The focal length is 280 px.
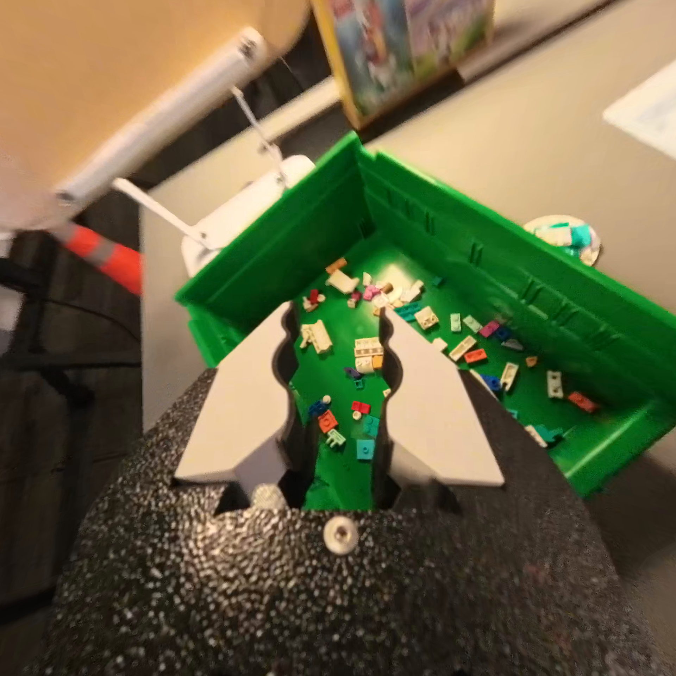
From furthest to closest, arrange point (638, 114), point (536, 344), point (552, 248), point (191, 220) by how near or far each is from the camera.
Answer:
point (191, 220)
point (638, 114)
point (536, 344)
point (552, 248)

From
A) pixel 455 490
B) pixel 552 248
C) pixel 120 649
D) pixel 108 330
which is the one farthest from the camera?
pixel 108 330

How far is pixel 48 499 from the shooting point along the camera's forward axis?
1340 millimetres

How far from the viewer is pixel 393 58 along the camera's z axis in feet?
1.091

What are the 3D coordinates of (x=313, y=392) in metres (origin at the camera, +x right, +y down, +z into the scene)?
(-0.024, 0.054, 0.285)

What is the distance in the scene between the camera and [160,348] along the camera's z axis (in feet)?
1.238

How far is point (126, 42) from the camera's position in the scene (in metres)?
0.206

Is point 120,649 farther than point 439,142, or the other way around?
point 439,142

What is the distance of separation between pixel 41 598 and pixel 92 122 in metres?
0.644

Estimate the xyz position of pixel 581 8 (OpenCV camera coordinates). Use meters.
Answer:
(0.284, -0.383, 0.330)

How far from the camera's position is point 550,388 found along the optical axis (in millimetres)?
218

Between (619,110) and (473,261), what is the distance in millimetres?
240

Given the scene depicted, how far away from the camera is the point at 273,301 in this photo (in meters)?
0.317

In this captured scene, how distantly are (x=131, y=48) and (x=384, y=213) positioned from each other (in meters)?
0.229

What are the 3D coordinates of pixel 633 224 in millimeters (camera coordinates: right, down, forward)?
(251, -97, 241)

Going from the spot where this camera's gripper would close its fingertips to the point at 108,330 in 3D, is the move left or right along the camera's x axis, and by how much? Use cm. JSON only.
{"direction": "left", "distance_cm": 127.1}

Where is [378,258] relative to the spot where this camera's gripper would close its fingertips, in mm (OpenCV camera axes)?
(44, -72, 159)

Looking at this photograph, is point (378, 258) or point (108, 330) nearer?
point (378, 258)

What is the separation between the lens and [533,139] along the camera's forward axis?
298 millimetres

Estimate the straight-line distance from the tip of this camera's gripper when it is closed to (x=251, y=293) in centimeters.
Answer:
16.9

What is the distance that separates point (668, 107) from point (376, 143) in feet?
0.913

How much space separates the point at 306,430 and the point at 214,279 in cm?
16.4

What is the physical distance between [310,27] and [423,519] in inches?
94.77

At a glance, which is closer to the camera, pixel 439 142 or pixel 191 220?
pixel 439 142

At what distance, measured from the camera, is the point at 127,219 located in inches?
71.65

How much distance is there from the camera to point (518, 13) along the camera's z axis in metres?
0.361

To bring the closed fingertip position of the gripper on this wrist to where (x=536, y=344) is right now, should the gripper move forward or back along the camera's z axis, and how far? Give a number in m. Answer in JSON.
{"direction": "forward", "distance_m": 0.071}
